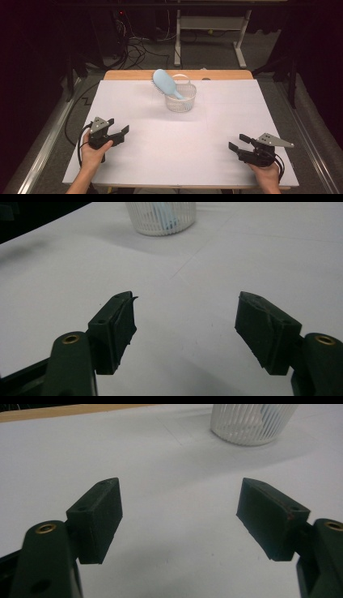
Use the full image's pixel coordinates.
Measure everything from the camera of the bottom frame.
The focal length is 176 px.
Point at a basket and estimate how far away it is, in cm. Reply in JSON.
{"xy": [253, 423], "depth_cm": 25.2}
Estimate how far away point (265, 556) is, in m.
0.162
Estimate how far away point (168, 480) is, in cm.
21.9
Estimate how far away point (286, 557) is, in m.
0.080
